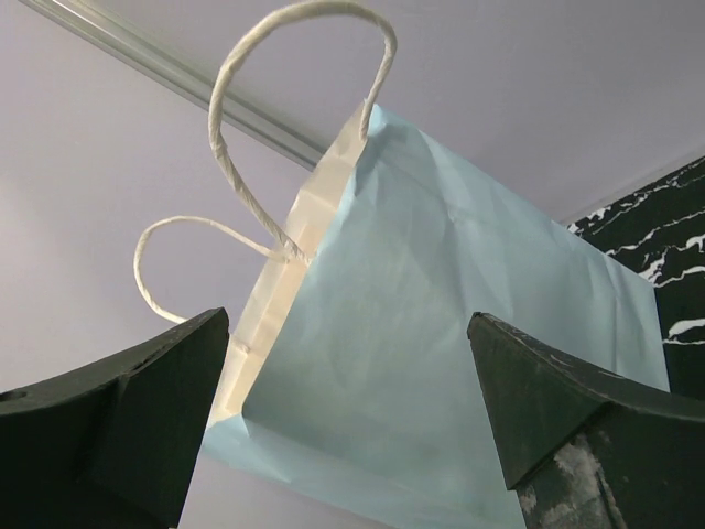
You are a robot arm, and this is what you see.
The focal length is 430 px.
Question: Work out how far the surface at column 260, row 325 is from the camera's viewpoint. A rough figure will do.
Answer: 30 cm

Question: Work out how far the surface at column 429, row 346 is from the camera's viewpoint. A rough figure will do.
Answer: 19 cm

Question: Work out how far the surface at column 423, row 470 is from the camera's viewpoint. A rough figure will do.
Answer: 17 cm

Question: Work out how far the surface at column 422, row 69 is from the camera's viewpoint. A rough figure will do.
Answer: 42 cm

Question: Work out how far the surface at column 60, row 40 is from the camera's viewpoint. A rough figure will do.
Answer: 46 cm

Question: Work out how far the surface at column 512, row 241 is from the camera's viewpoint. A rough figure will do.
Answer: 25 cm

